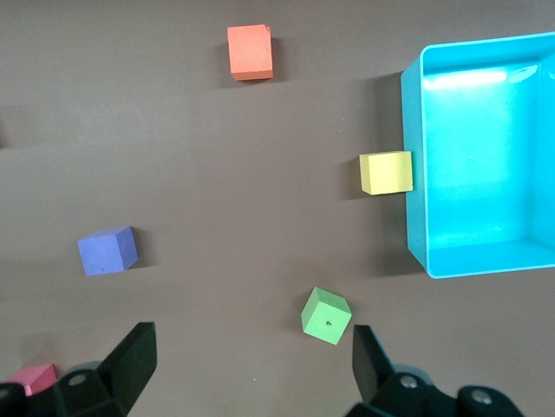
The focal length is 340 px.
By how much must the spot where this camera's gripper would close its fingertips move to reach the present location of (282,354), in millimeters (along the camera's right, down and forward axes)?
(16, 209, 458)

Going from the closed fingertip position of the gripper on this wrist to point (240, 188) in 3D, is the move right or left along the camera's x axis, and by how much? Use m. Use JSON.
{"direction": "left", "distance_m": 0.055}

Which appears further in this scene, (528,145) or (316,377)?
(316,377)

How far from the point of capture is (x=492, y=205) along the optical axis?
0.571m

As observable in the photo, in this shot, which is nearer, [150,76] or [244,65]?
[244,65]

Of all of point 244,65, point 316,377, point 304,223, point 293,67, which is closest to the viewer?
point 244,65

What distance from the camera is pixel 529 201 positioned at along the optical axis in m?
0.568

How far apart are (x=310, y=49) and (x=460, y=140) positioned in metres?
0.287

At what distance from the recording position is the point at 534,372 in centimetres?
63.0

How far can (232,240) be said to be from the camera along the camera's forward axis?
1.910 feet

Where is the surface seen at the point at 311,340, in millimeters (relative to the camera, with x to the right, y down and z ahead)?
(59, 241, 617)

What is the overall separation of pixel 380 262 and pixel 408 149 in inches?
7.86

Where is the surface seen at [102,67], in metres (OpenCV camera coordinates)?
(-0.282, -0.227, 0.530)

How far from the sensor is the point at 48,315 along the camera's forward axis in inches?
23.84

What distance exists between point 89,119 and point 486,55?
61.9cm

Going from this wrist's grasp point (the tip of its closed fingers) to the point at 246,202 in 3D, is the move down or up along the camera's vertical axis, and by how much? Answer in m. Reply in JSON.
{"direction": "up", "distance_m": 0.072}

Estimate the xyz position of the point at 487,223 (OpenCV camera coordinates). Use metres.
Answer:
(0.361, 0.024, 0.577)

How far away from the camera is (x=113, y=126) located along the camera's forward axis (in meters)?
0.547

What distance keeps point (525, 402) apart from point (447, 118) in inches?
22.17

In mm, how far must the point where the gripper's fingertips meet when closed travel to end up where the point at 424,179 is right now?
385

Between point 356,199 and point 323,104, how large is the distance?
166mm

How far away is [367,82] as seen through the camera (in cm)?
53.6

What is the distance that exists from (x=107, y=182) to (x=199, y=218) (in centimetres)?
16.7

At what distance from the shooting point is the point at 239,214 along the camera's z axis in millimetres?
574

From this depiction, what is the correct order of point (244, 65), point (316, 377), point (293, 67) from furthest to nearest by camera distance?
1. point (316, 377)
2. point (293, 67)
3. point (244, 65)

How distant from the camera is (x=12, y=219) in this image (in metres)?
0.573

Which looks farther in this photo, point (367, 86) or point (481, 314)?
point (481, 314)
